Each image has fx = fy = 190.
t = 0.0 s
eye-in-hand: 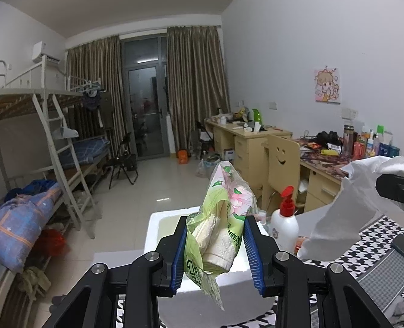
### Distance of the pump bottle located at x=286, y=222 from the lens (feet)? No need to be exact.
1

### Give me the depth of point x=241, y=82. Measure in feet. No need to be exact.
10

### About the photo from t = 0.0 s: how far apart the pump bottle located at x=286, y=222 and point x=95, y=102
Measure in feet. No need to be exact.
9

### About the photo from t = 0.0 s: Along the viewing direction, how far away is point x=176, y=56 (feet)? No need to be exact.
11

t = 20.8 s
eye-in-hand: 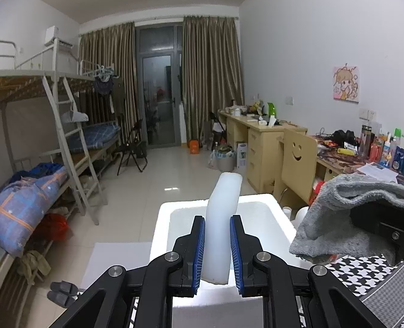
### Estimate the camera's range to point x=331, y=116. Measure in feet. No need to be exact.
4

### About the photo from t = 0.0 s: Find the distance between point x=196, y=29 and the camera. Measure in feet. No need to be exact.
10

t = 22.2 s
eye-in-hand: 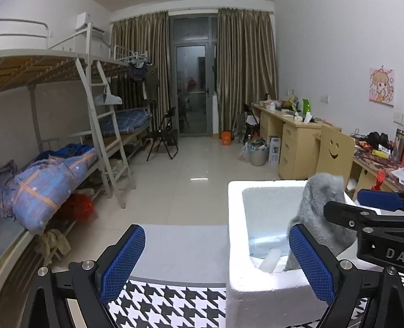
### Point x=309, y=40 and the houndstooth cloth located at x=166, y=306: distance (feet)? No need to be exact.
10

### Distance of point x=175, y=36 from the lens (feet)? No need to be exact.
10

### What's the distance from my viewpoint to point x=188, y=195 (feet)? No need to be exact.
6

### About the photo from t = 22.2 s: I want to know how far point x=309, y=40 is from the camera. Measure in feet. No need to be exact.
6

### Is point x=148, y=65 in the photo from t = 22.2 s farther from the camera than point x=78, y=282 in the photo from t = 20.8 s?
yes

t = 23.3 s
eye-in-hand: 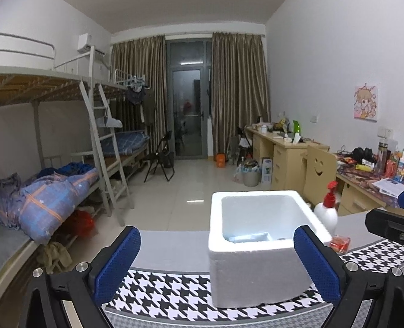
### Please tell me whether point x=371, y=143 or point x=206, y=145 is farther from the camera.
point x=206, y=145

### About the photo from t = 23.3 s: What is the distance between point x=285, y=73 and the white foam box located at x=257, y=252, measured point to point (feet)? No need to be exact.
10

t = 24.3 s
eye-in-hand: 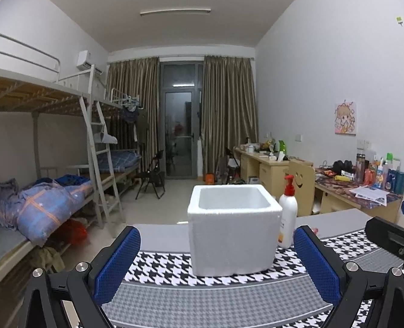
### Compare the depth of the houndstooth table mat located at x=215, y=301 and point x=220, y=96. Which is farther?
point x=220, y=96

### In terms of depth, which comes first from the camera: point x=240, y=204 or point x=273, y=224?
point x=273, y=224

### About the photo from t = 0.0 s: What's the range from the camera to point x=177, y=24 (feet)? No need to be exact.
10

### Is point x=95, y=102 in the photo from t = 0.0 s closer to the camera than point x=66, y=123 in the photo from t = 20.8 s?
no

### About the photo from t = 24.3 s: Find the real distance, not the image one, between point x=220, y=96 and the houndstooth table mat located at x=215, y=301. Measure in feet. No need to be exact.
13

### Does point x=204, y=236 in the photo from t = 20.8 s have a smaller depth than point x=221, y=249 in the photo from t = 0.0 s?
no

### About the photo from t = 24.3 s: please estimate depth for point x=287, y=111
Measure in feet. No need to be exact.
8

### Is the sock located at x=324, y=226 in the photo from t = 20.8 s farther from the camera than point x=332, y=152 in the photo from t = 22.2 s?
no

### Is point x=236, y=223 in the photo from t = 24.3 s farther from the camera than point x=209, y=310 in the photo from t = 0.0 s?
yes

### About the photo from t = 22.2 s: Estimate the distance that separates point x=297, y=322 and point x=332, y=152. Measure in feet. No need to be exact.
4

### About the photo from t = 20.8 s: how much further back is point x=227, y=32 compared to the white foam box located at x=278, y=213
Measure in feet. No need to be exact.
9

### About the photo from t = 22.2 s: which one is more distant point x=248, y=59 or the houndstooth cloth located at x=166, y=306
point x=248, y=59

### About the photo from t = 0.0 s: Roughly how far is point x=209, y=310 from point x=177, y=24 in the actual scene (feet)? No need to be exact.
14

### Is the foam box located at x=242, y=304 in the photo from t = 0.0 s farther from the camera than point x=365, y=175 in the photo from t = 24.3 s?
no

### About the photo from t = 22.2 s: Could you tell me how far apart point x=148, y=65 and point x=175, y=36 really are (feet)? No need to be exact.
3

